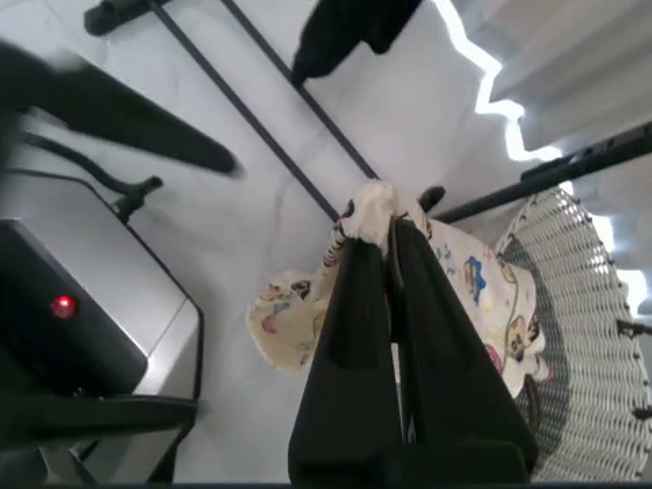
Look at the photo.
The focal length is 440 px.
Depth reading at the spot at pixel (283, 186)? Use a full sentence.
The distance from the camera to the spot at pixel (283, 186) comes out to 959 mm.
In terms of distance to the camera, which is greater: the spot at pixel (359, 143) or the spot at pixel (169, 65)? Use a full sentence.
Of the spot at pixel (359, 143) and the spot at pixel (169, 65), the one with the larger depth is the spot at pixel (359, 143).
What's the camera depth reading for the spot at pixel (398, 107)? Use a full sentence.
The camera depth at the spot at pixel (398, 107) is 1084 mm.
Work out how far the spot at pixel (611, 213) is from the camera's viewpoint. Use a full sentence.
The depth of the spot at pixel (611, 213) is 1094 mm.
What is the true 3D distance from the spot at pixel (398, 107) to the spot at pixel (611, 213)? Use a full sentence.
The 3D distance between the spot at pixel (398, 107) and the spot at pixel (611, 213) comes to 619 mm.
